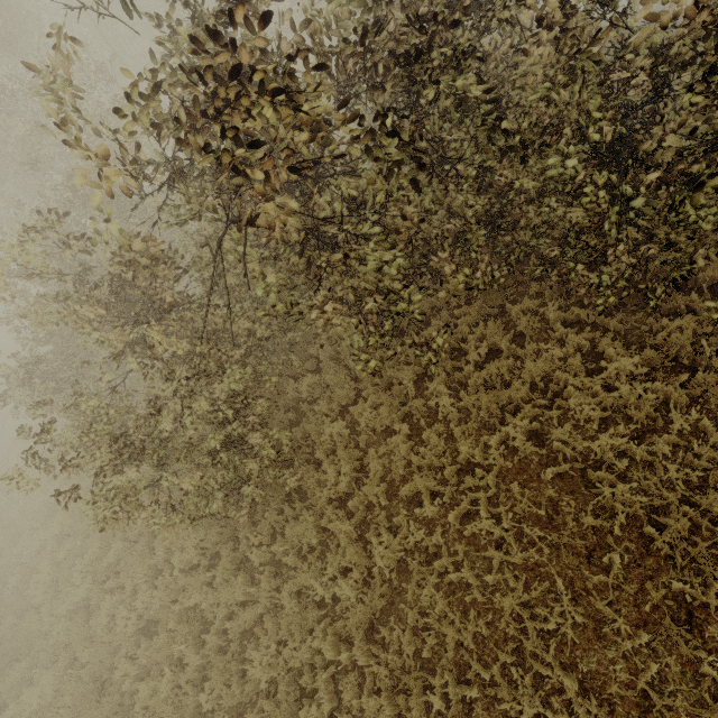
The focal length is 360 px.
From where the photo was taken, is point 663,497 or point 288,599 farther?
point 288,599

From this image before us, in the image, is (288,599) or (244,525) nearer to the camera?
(288,599)

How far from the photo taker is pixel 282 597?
6844 mm

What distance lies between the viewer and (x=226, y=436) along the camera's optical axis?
22.3 ft

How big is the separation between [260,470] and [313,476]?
55.9 inches

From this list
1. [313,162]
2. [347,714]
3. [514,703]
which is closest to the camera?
[313,162]

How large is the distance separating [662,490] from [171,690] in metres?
9.38

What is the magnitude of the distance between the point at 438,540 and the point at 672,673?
10.1 feet

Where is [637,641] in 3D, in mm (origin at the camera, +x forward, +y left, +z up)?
(4188, -3252, -3291)

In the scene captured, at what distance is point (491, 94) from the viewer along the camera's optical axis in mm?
5090

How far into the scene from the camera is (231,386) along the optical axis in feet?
20.7

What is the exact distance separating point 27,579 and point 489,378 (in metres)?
14.3

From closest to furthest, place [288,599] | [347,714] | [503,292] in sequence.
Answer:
[347,714] < [288,599] < [503,292]

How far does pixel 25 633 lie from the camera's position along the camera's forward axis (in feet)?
30.9

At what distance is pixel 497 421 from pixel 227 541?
6531 mm

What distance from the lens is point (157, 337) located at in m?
5.96

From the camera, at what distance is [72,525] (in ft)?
35.2

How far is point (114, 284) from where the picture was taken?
6426mm

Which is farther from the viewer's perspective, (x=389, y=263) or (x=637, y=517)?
(x=637, y=517)

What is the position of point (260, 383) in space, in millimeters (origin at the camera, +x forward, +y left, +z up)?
(7699, 2105, -517)

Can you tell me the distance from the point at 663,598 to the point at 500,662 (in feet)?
7.39

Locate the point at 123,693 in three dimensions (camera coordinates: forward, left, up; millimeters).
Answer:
(7629, 4995, -7116)

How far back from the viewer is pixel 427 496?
20.4ft
